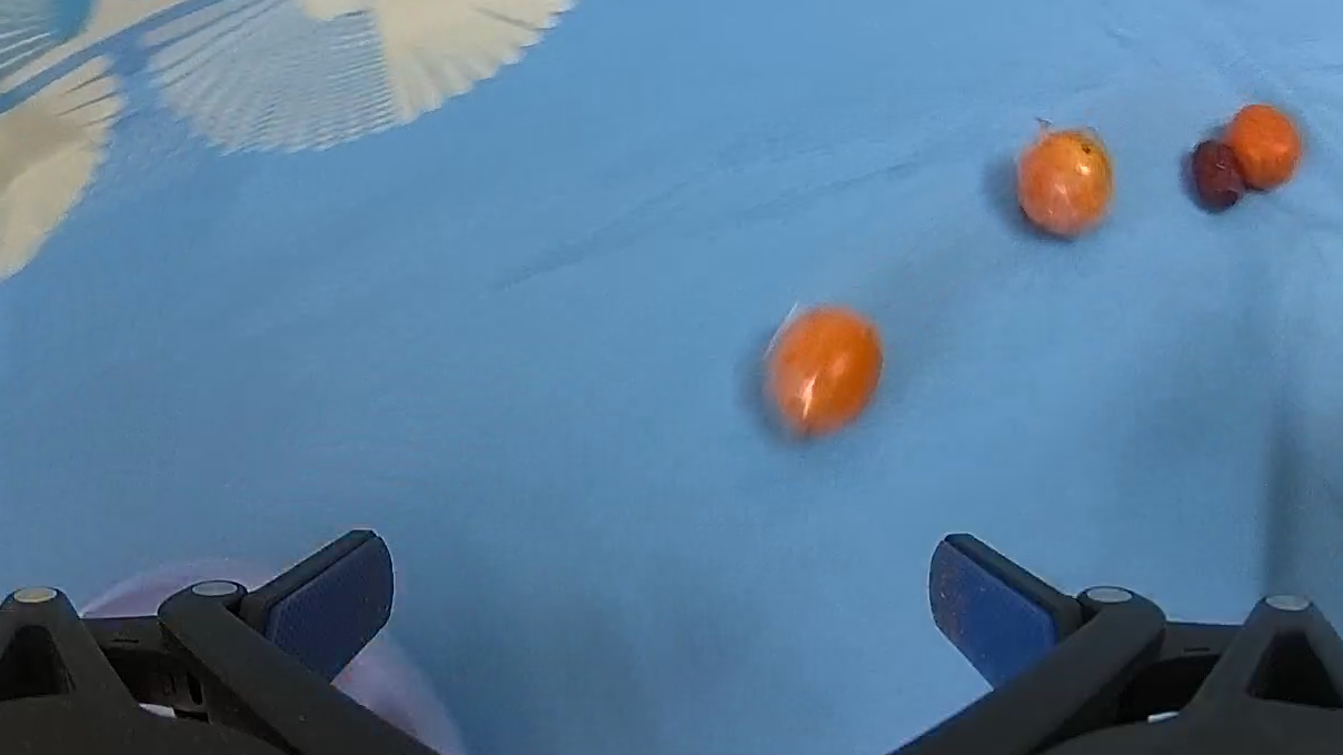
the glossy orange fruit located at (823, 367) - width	3.6 centimetres
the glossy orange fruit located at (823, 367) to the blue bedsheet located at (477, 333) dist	12.9 centimetres
